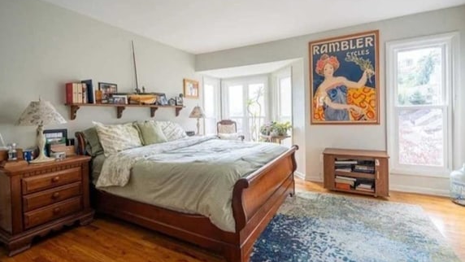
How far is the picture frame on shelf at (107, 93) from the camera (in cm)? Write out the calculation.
Opposite edges: (107, 82), (107, 102)
Physical size: about 27.3 cm
Apparent size = 102 - 82 = 20 px
Focal length: about 220 px
Depth = focal length * physical size / apparent size = 220 * 27.3 / 20 = 300.3 cm
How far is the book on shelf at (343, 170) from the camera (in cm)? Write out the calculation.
Opposite edges: (335, 169), (351, 169)
Physical size: about 24.1 cm
Apparent size = 351 - 335 = 16 px
Depth = focal length * physical size / apparent size = 220 * 24.1 / 16 = 331.4 cm
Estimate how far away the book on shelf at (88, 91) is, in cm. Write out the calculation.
Opposite edges: (86, 79), (91, 103)
Physical size: about 30.6 cm
Apparent size = sqrt((91 - 86)^2 + (103 - 79)^2) = 25 px
Depth = focal length * physical size / apparent size = 220 * 30.6 / 25 = 269.3 cm
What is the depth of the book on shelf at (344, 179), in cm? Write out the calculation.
Opposite edges: (334, 178), (357, 181)
Physical size: about 32.2 cm
Apparent size = sqrt((357 - 334)^2 + (181 - 178)^2) = 23 px
Depth = focal length * physical size / apparent size = 220 * 32.2 / 23 = 308.0 cm
